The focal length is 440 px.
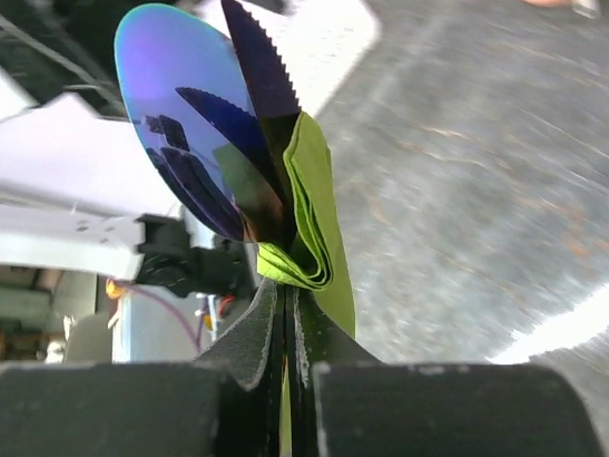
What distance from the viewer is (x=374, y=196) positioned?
17.15 inches

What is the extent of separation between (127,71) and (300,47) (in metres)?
0.382

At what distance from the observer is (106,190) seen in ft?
2.748

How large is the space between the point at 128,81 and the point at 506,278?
288 mm

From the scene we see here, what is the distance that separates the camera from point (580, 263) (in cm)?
27.4

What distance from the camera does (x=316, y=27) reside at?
1.427 feet

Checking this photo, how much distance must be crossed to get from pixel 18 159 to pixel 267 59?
80.1 centimetres

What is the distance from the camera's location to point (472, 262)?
0.333 metres

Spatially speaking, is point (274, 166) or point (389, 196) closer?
point (274, 166)

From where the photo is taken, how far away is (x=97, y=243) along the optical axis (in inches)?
18.82

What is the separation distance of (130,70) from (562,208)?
286 millimetres

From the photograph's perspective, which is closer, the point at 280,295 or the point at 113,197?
the point at 280,295

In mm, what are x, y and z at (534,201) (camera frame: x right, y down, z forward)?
(160, -19, 305)

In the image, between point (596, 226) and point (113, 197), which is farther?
point (113, 197)

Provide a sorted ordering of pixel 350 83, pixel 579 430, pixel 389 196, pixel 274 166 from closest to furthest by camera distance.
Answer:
pixel 579 430 → pixel 274 166 → pixel 389 196 → pixel 350 83

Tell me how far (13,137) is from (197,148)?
0.763 metres

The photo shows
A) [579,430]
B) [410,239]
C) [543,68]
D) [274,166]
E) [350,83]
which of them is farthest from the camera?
[350,83]

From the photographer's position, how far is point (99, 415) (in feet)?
0.103

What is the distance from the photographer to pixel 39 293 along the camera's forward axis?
478.3 centimetres

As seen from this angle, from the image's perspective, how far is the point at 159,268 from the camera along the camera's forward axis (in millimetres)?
513

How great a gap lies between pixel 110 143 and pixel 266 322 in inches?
30.30

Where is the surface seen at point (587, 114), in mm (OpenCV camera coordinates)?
(188, -76, 290)

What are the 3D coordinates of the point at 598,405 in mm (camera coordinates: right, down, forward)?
(167, 100, 250)
